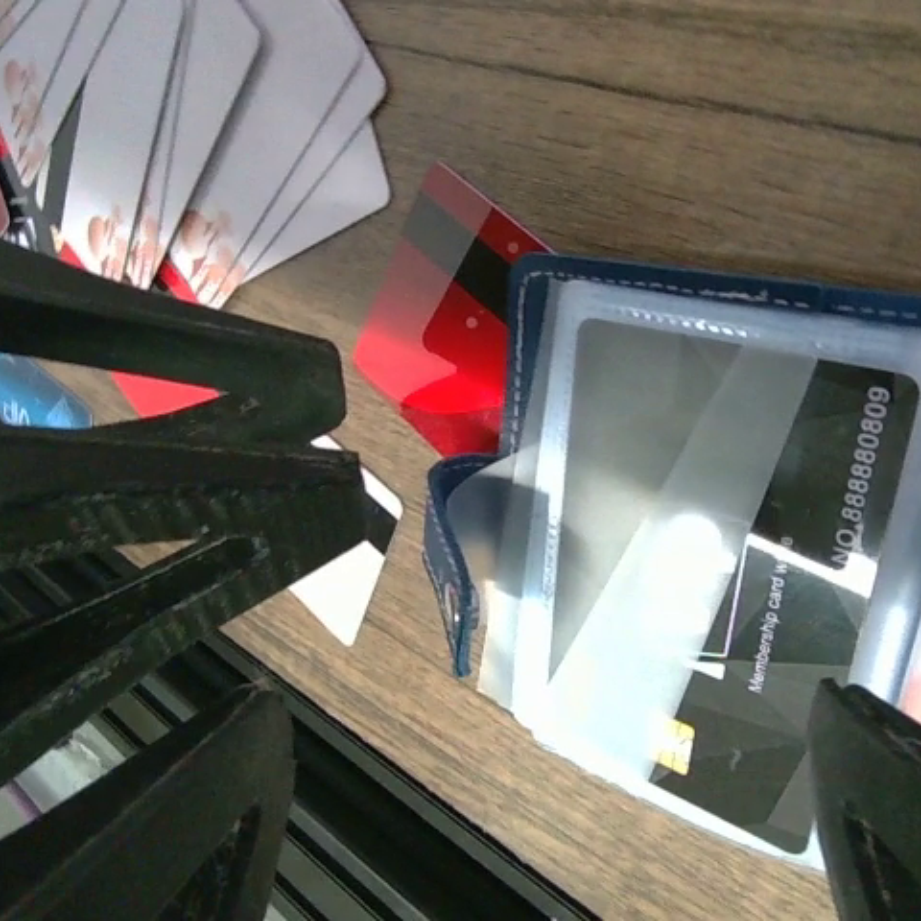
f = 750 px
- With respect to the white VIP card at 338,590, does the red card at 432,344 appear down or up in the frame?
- up
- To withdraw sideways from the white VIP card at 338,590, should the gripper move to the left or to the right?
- right
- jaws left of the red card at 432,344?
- no
